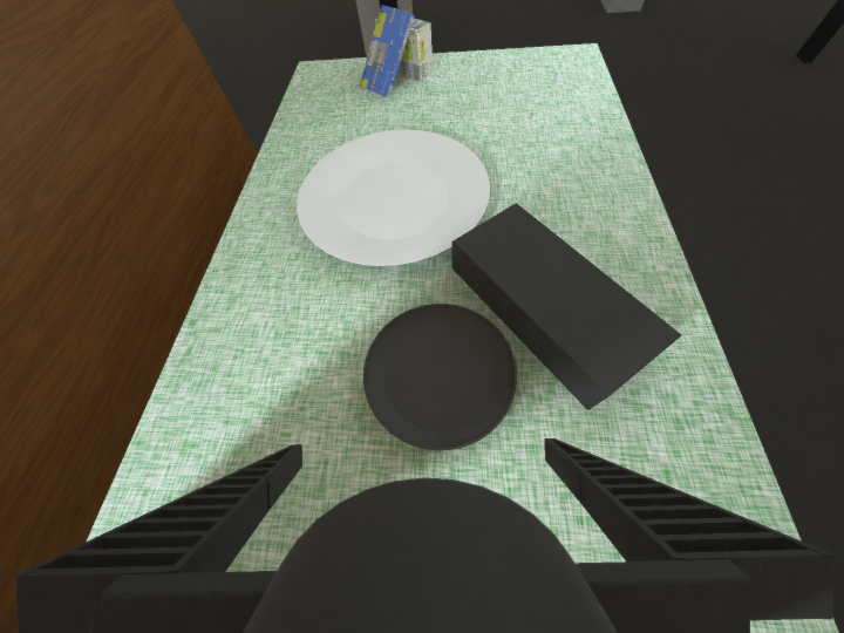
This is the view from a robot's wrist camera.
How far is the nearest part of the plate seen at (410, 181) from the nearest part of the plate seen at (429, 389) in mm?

58

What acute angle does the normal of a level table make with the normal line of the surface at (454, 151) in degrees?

18

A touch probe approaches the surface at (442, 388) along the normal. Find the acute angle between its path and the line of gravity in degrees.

0

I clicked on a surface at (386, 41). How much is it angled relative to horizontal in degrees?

47

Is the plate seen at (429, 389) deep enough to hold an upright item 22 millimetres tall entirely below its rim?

No.

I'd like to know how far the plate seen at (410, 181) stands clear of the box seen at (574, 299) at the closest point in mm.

14

